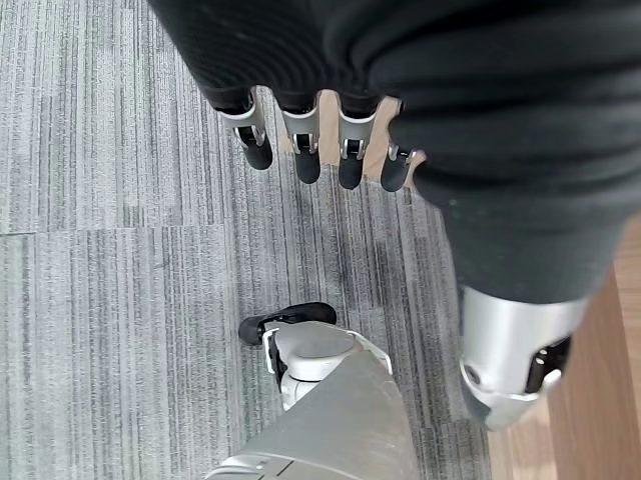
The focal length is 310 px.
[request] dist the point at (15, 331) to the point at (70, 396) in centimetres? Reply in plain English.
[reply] roughly 14.2 centimetres
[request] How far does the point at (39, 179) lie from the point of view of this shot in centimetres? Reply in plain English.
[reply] Maybe 55.8 centimetres.
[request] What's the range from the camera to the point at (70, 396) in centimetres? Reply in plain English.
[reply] Its depth is about 52.0 centimetres.
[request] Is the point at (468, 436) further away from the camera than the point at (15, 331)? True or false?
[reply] True.
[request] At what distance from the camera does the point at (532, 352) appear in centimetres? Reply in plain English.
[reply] That's 6.9 centimetres.
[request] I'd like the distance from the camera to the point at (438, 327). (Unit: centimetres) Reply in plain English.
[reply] Looks like 66.9 centimetres.
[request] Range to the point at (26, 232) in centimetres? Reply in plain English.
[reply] Roughly 54.3 centimetres.
